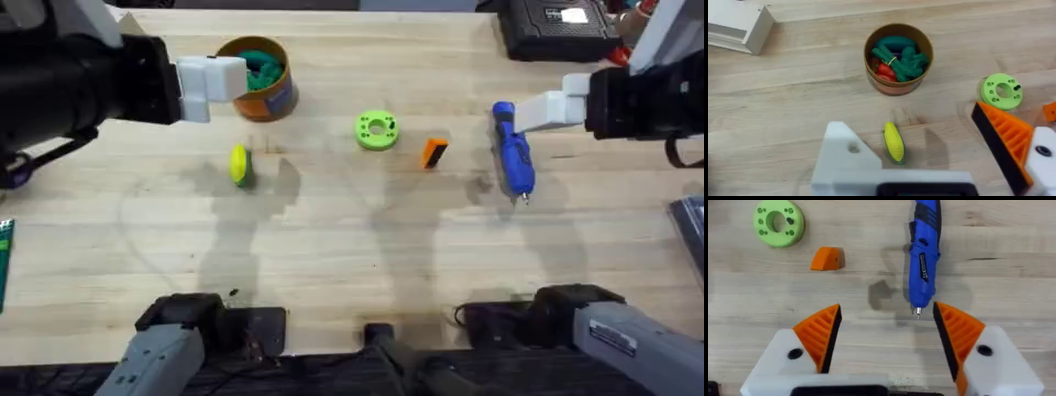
the spot at pixel 918,300 distance from viewpoint - 0.348 m.
point-to-point distance the spot at pixel 918,300–the spot at pixel 736,229 - 0.375 m.
the spot at pixel 842,242 z distance from camera - 0.379 m.
the spot at pixel 887,291-the spot at pixel 918,214 closer to camera - The spot at pixel 918,214.
the spot at pixel 736,229 distance from viewpoint - 0.386 m.
distance camera to the spot at pixel 1040,226 - 0.355 m.
